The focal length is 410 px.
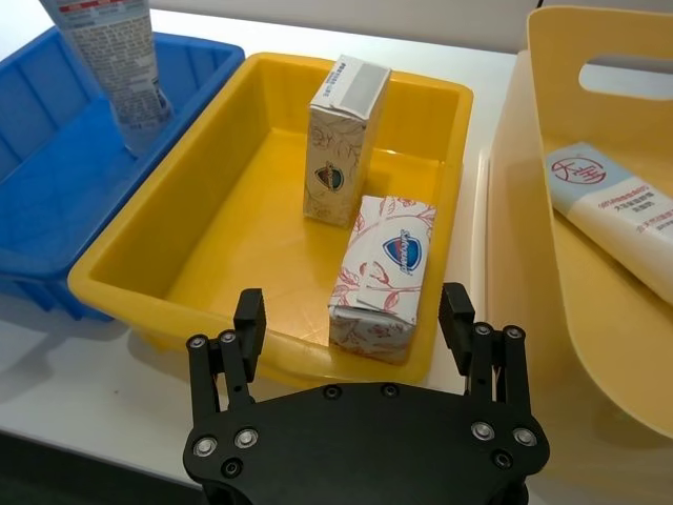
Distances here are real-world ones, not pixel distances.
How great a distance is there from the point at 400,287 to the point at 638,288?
0.22 meters

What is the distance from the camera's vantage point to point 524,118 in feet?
0.74

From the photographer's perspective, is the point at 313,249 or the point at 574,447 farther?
the point at 313,249

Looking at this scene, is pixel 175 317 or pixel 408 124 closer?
pixel 175 317

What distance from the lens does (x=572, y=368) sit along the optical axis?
0.14m

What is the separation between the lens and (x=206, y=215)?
29.8cm

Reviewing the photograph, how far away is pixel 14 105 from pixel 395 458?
1.321ft

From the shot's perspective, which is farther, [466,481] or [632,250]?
[632,250]

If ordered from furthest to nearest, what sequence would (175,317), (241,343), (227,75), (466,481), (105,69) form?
(227,75) > (105,69) > (175,317) > (241,343) > (466,481)

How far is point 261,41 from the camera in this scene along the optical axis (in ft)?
1.54

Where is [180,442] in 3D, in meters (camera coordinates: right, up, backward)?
(-0.086, -0.105, -0.224)

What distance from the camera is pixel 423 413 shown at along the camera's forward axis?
0.11 m

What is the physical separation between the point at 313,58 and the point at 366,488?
0.31 m

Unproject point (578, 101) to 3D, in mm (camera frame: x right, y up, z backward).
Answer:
(193, 120, -328)

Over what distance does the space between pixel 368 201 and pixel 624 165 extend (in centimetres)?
28.2

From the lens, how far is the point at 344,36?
1.577 ft

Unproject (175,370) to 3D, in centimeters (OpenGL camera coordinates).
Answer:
(-9.8, -7.2, -24.8)

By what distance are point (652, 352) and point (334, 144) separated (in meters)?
0.23

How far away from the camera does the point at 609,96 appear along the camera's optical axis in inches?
12.58

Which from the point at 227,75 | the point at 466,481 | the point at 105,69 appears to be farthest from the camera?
the point at 227,75

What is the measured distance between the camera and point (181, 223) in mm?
269

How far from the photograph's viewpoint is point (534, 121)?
0.20 m

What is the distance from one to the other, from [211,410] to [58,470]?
961 mm
